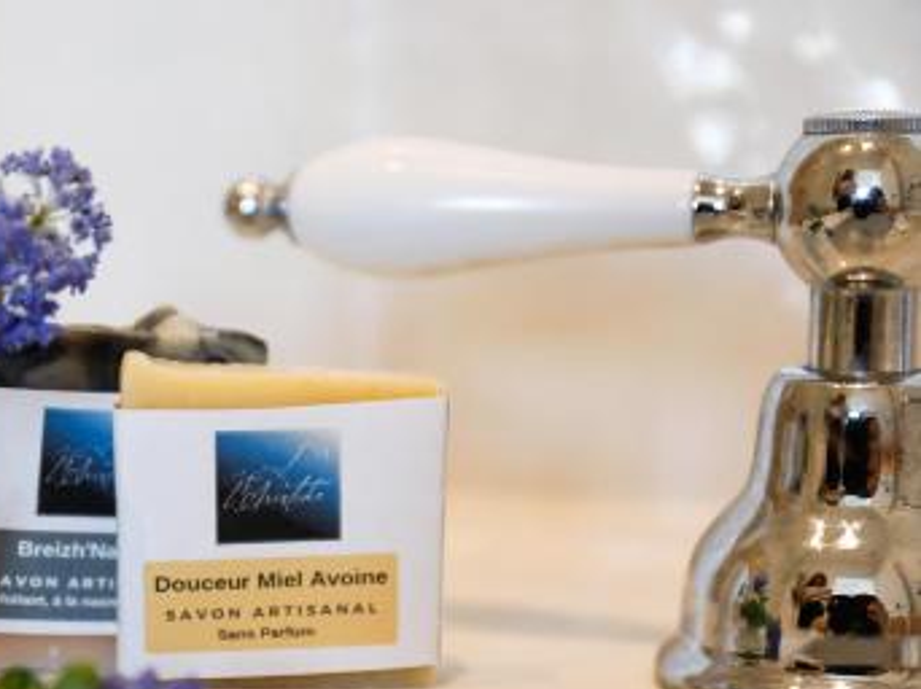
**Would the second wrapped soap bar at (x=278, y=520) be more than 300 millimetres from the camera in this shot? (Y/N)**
Y.

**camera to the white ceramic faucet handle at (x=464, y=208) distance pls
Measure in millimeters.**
About 546 millimetres.

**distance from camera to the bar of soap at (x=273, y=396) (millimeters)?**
About 518 millimetres.

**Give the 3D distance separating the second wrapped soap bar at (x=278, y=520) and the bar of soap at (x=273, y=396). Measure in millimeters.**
About 23 millimetres.

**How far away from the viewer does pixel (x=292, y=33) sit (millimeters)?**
About 717 millimetres.

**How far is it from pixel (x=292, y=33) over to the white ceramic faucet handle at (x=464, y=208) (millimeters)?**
About 184 millimetres.

